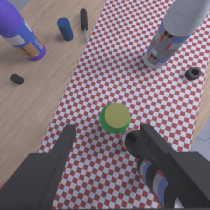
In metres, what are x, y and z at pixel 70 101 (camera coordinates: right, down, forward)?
(-0.085, -0.008, 0.260)

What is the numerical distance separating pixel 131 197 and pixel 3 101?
0.37 m

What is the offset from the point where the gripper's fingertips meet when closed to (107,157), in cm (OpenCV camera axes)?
(0.3, 8.6, 11.4)

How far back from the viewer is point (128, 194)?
0.719 feet

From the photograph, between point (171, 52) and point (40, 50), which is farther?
point (40, 50)

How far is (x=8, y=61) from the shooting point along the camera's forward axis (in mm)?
286

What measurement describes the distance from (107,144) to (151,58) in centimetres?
21.4

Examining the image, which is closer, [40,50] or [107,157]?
[107,157]

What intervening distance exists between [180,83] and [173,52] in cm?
8.0

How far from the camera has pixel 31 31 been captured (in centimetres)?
23.4

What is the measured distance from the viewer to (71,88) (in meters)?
0.27

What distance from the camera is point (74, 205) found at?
215 mm

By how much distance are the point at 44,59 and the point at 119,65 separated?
20.4 centimetres

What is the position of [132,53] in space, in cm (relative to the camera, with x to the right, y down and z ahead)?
(6.9, -13.3, 28.5)

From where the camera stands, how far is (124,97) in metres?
0.26

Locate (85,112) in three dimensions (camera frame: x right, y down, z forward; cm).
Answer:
(-4.6, 1.8, 25.4)

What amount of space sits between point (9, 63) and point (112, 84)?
0.954 ft

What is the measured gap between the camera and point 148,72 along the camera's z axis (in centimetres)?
27.4

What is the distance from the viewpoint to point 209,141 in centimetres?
92.7

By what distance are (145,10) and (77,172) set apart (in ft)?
1.49

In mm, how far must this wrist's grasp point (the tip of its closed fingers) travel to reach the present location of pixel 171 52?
205

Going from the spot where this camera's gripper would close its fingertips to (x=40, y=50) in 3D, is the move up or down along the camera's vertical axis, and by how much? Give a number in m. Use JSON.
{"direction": "up", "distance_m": 0.169}

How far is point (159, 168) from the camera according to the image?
0.16m
